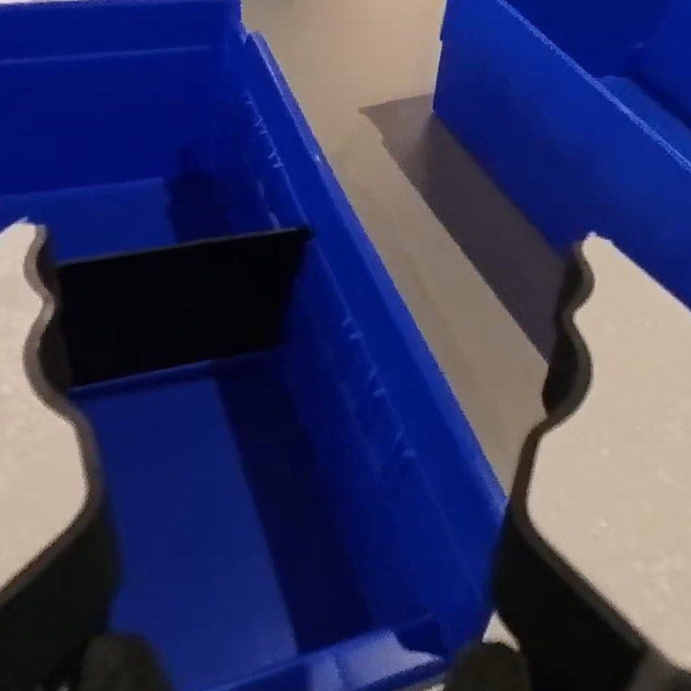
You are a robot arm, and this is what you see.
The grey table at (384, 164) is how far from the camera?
42.7 centimeters, roughly.
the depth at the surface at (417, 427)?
About 22.0 centimeters.
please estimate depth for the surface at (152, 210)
The camera is 37.1 centimeters from the surface at (152, 210).
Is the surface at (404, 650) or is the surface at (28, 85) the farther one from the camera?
I'd go with the surface at (28, 85).
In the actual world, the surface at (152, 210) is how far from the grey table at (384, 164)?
It comes to 14.5 centimeters.
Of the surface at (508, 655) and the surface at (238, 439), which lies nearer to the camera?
Pretty sure it's the surface at (508, 655).
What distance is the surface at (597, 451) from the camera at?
Close to 8.3 centimeters.
